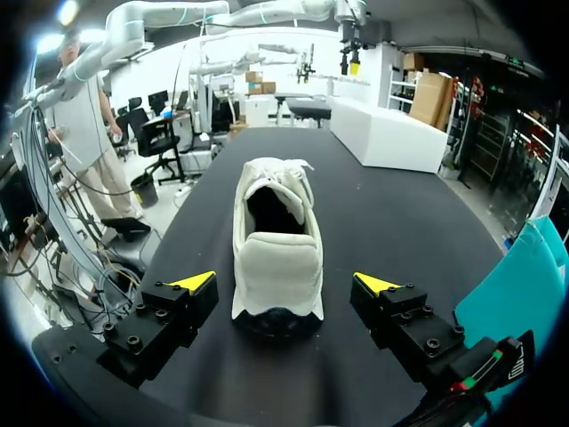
[INFO] z offset point x=308, y=56 from point x=299, y=253: 1.1 meters
[INFO] Euclidean point x=391, y=99–point x=233, y=134: 4.1 meters
[INFO] depth reading for point x=427, y=157: 0.4 meters
[INFO] shallower of point x=362, y=258 and point x=242, y=99: point x=362, y=258
